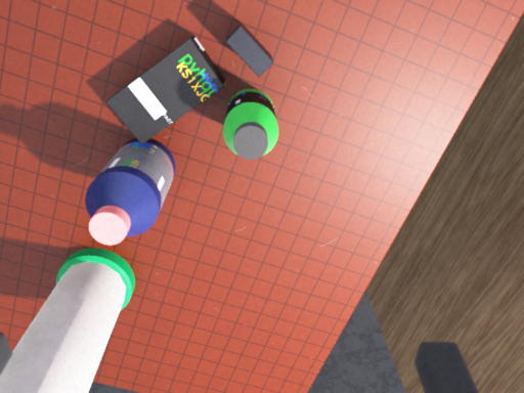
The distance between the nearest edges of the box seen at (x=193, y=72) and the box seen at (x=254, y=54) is 27 millimetres.
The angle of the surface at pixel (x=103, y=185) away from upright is 34 deg.
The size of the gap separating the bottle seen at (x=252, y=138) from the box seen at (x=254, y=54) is 21 millimetres.
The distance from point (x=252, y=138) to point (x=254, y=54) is 80 millimetres.
